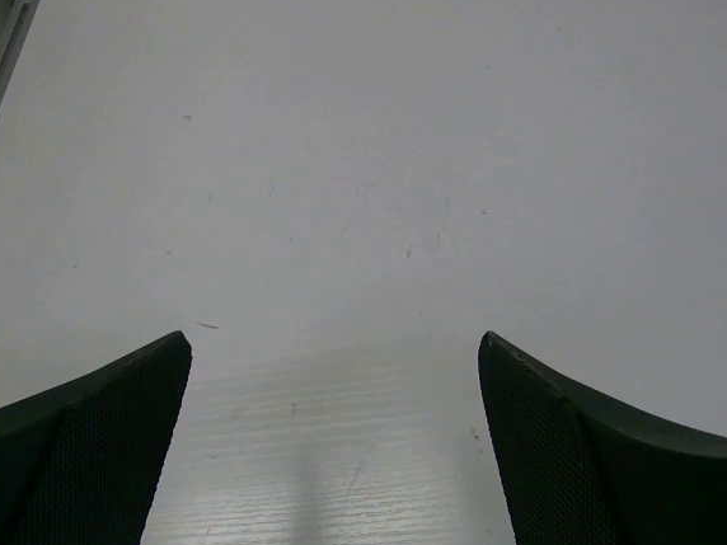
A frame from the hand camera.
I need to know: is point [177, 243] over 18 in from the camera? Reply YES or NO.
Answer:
NO.
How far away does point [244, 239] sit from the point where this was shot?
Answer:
About 28.7 cm.
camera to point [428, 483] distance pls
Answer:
It's roughly 21.1 cm from the lens.
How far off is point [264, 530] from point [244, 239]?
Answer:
I'd say 15.4 cm.
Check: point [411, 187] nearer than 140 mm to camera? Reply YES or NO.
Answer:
NO.
